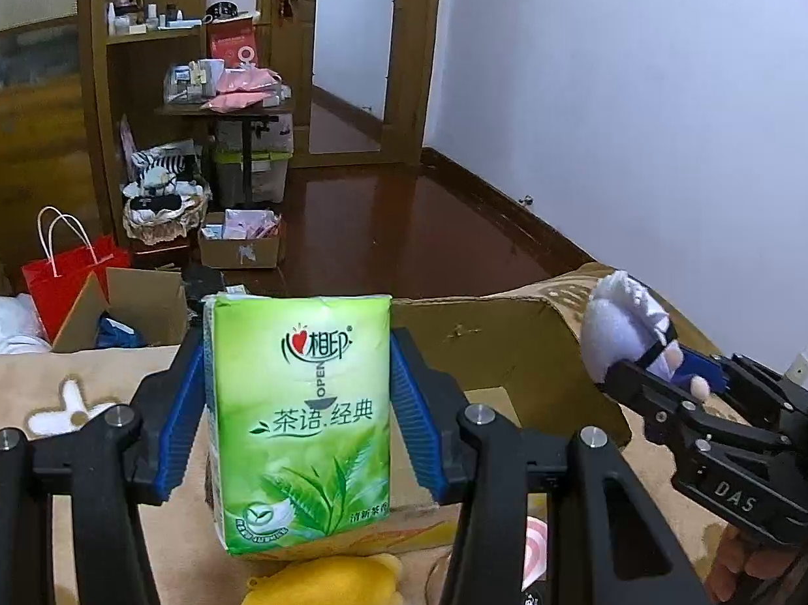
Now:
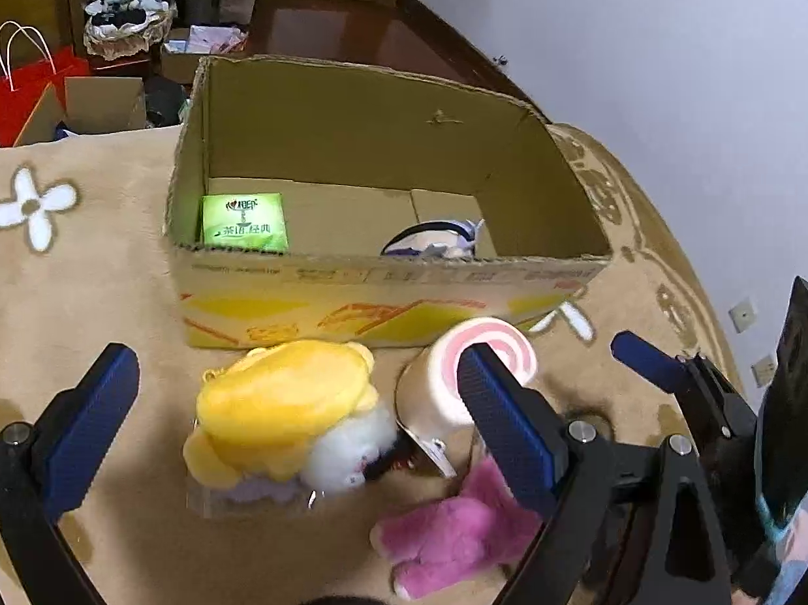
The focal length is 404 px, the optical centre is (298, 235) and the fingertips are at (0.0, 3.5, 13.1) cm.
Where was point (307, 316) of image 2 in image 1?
[338, 541]
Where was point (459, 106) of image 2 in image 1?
[477, 316]
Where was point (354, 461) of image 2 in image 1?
out of view
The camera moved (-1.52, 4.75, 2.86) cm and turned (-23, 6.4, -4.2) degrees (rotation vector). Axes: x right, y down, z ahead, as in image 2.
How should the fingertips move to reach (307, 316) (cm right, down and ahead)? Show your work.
In image 1: (338, 541)
Lens distortion: too large to triangulate
Estimated depth ≈ 19.9 cm
Right of the camera = (x − centre x) × depth / focal length = (307 − 298) × 19.9 / 404 = 0.4 cm
Down from the camera = (y − centre y) × depth / focal length = (316 − 235) × 19.9 / 404 = 4.0 cm
Offset = (right, down, depth) − fingertips = (0.4, 4.0, 19.9) − (0.0, 3.5, 13.1) = (0.4, 0.5, 6.8) cm
Between the fingers? no
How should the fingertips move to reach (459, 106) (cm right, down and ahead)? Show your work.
In image 1: (477, 316)
Lens distortion: too large to triangulate
Estimated depth ≈ 26.6 cm
Right of the camera ≈ 11.7 cm
Down from the camera ≈ -9.4 cm
Offset = (right, down, depth) − fingertips = (11.7, -9.4, 26.6) − (0.0, 3.5, 13.1) = (11.7, -12.9, 13.5) cm
Between the fingers? no
